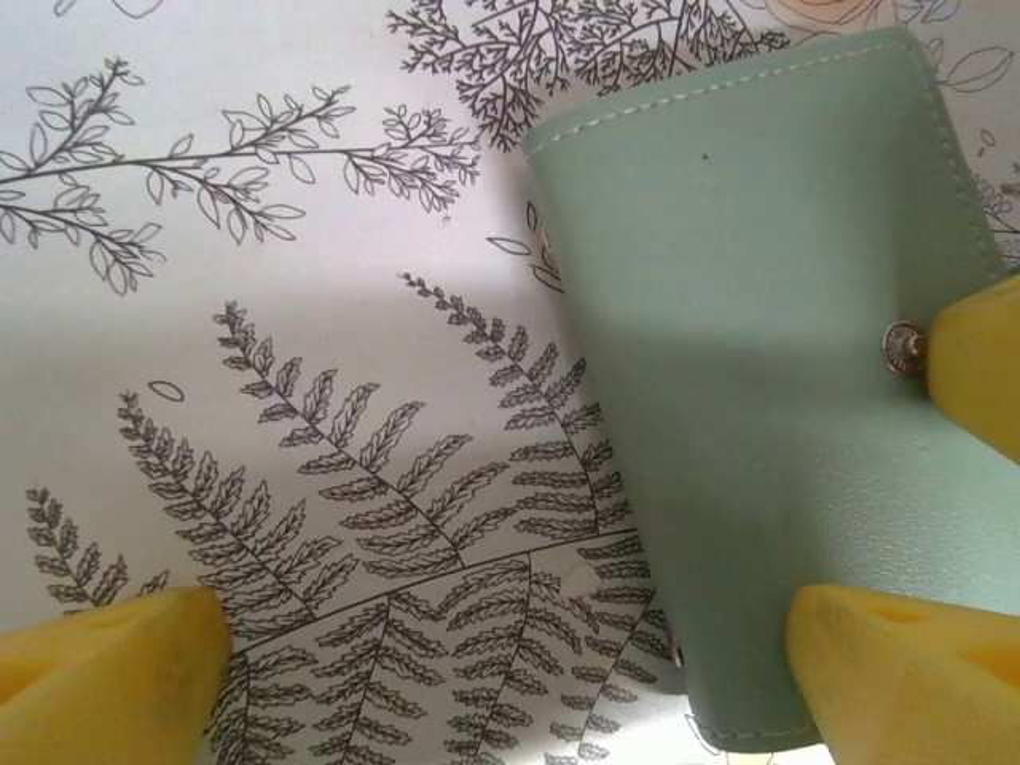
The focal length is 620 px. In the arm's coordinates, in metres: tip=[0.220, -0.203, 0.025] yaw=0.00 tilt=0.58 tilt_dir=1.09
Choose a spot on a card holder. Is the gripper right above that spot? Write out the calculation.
Card holder: at (753, 214)
Spot straight below the gripper: (504, 588)
Error right in the image ≈ 0.035 m
Error up in the image ≈ 0.061 m
Image right, in the arm's axes = (cos(yaw), sin(yaw)) = (cos(0.00), sin(0.00)) = (1.000, 0.000)
Image up, in the arm's axes = (-sin(yaw), cos(yaw)) = (0.000, 1.000)
Move = error right × image right + error up × image up = 0.035 × (1.000, 0.000) + 0.061 × (0.000, 1.000) = (0.035, 0.061) m
Target = tip + move = (0.220, -0.203) + (0.035, 0.061) = (0.255, -0.142) m
Length of the move = √(0.035² + 0.061²) = 0.070 m
Lined up (within 0.02 m)? 0.070 ≥ 0.02, so no
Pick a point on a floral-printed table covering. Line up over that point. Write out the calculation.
Floral-printed table covering: at (295, 389)
Spot straight below the gripper: (504, 588)
Error right in the image ≈ -0.034 m
Error up in the image ≈ 0.034 m
Image right, in the arm's axes = (cos(yaw), sin(yaw)) = (cos(0.00), sin(0.00)) = (1.000, 0.000)
Image up, in the arm's axes = (-sin(yaw), cos(yaw)) = (0.000, 1.000)
Move = error right × image right + error up × image up = -0.034 × (1.000, 0.000) + 0.034 × (0.000, 1.000) = (-0.034, 0.034) m
Target = tip + move = (0.220, -0.203) + (-0.034, 0.034) = (0.186, -0.169) m
Length of the move = √((-0.034)² + 0.034²) = 0.048 m
Lined up to begin with (within 0.02 m)? 0.048 ≥ 0.02, so no
